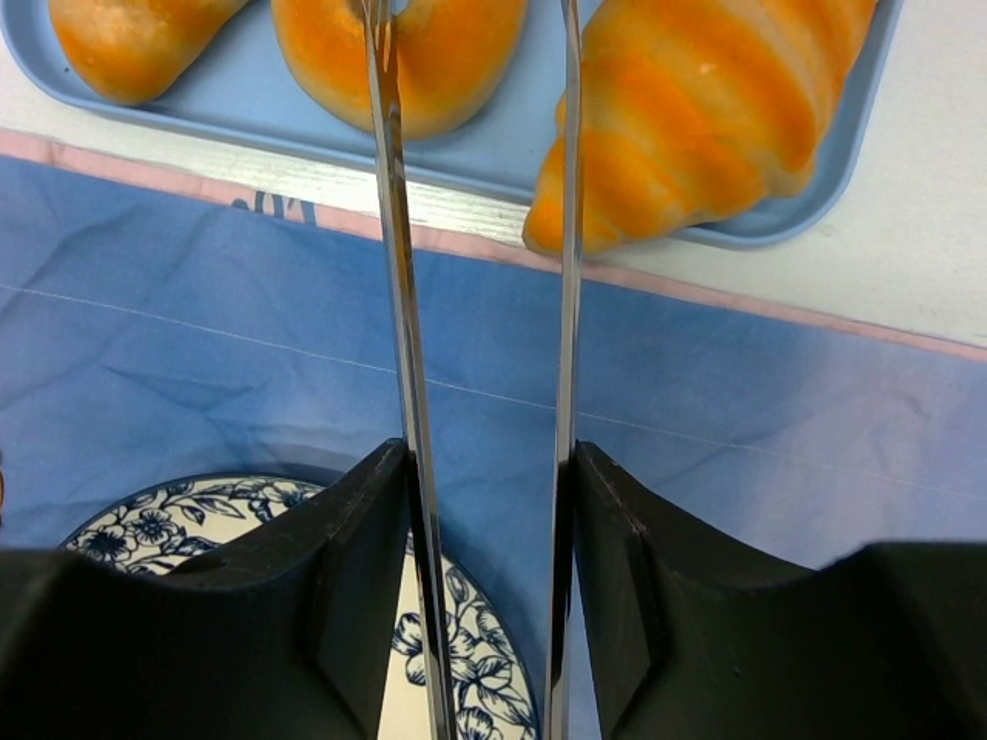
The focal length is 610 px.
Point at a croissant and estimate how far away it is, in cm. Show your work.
Pixel: (711, 96)
Edges: (583, 127), (828, 127)
Size in the image = 828 - 583 = 245 px
Physical size ≈ 6.9 cm
Distance from the camera = focal length · physical size / size in the image = 610 · 6.9 / 245 = 17.2 cm
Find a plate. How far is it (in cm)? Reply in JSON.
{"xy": [176, 520], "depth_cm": 23.4}
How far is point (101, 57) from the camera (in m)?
0.197
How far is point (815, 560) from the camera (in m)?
0.229
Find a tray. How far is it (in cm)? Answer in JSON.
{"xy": [238, 96], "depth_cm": 22.2}
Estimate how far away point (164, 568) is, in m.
0.243
